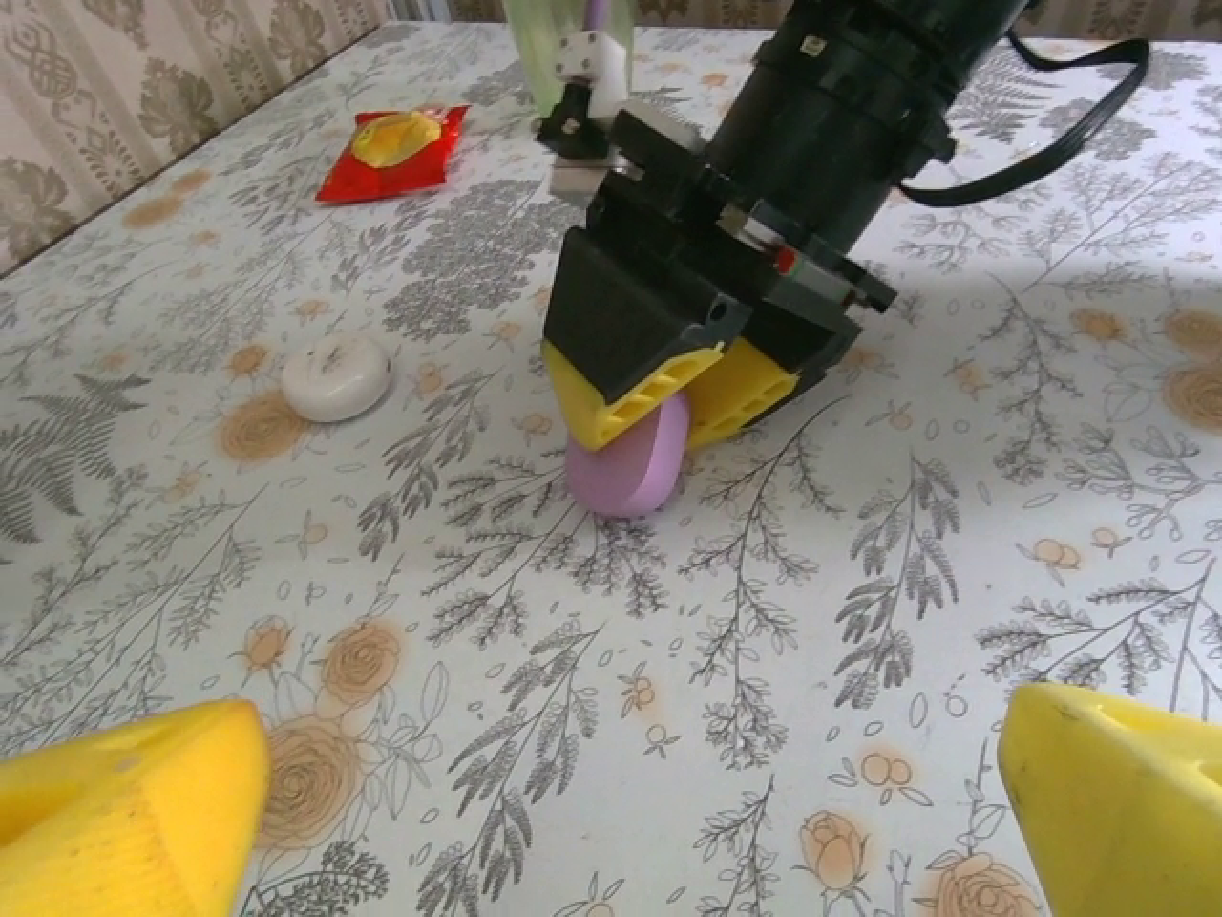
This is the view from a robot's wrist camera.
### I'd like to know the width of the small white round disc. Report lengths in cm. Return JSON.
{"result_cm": 4.7}

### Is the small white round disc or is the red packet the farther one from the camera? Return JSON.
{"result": "red packet"}

